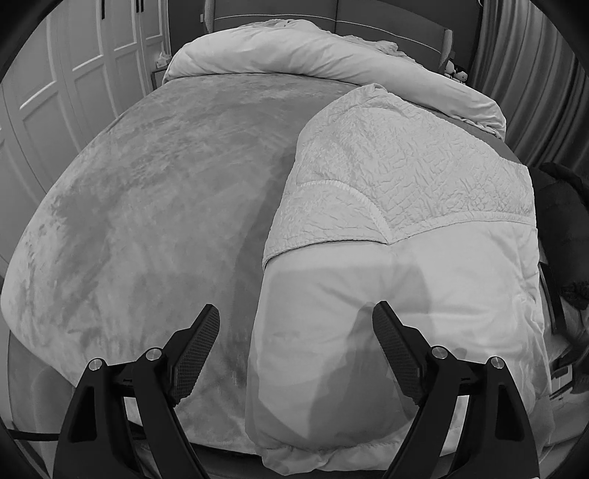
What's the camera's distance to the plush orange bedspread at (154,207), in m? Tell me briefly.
It's about 0.275 meters away.

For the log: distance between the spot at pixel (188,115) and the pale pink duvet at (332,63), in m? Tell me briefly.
About 0.603 meters, straight-line.

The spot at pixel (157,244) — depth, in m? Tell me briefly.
Somewhere near 0.240 meters.

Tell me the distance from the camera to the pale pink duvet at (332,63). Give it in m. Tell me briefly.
Somewhere near 0.669 meters.

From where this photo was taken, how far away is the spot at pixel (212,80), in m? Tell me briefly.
Depth: 0.670 meters.

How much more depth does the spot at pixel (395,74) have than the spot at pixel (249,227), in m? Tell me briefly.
It's 0.373 meters farther away.

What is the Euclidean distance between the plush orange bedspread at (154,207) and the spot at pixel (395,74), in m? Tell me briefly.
Roughly 0.933 meters in a straight line.

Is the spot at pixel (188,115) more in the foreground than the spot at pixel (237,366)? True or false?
false

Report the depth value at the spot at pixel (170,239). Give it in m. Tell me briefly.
It's roughly 0.246 meters from the lens.

